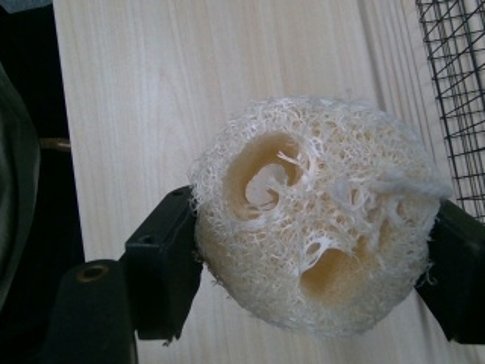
Q: Give me the width of the pale loofah sponge at (x=312, y=211), please. Round it. Say it as you would aloud.
A: six centimetres
